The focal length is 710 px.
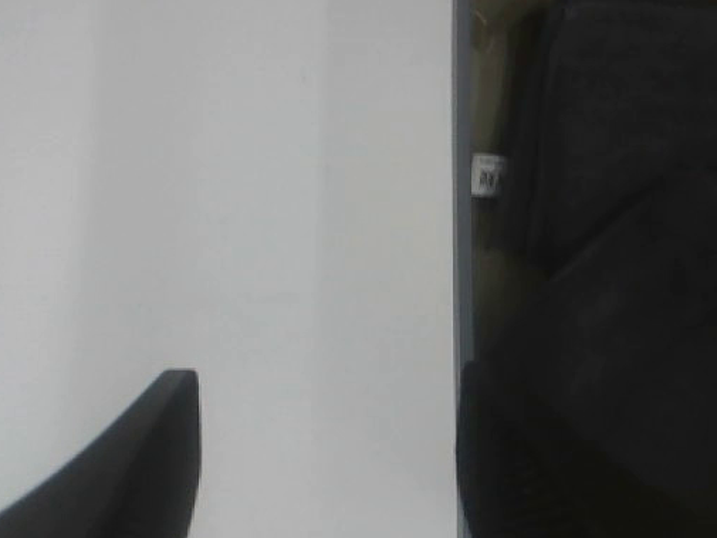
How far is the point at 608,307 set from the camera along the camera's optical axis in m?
0.42

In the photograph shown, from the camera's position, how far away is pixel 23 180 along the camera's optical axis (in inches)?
18.22

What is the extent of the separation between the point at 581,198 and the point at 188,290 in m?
0.25

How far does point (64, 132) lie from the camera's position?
46.6cm

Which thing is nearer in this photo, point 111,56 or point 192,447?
point 192,447

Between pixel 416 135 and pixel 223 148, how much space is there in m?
0.13

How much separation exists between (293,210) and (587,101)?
187 millimetres

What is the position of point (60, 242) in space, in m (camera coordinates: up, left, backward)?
(0.018, 0.194, -0.456)

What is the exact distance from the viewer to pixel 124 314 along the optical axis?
0.45 meters

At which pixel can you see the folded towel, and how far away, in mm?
(642, 132), 418 mm

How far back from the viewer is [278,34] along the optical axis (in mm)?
467

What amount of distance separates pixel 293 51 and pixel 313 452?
0.26 metres

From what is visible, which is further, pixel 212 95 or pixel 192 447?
pixel 212 95

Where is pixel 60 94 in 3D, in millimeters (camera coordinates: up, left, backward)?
(118, 202, -470)

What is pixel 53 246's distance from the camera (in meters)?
0.46

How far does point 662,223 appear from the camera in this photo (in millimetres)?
420

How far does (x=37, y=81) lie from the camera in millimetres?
472

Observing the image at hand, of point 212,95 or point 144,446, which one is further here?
point 212,95
